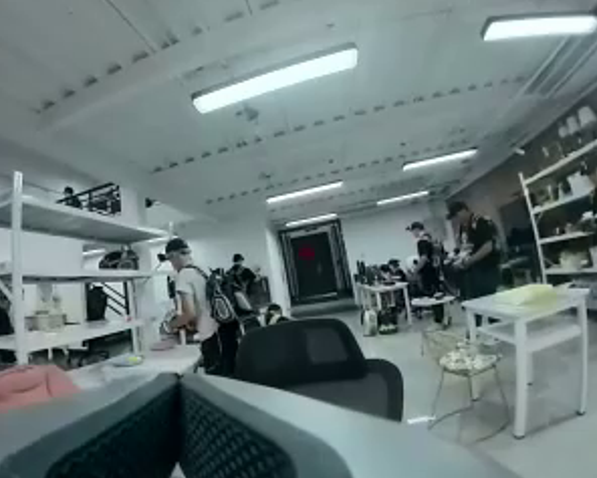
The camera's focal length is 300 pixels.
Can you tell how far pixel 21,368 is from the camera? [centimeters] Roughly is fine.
Approximately 107 cm.
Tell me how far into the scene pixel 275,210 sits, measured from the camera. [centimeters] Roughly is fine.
Approximately 561 cm.
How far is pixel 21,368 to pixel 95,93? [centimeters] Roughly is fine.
Approximately 208 cm.
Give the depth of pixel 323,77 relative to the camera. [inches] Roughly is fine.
Approximately 113 in.
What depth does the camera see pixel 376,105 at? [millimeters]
Approximately 3691 mm.
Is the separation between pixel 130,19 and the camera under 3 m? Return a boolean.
True
